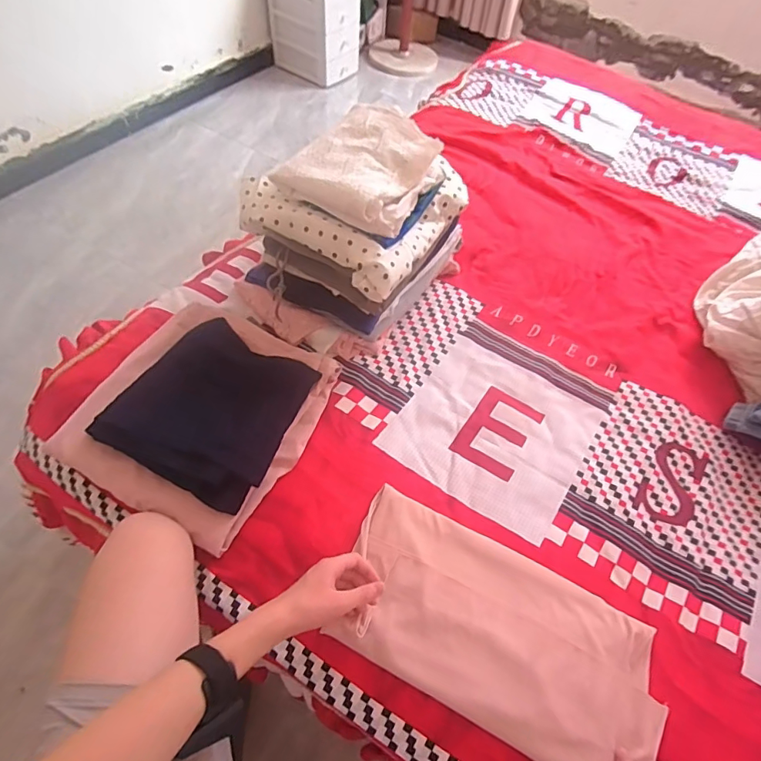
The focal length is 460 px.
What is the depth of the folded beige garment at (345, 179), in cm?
73.3
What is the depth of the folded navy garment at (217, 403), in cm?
67.0
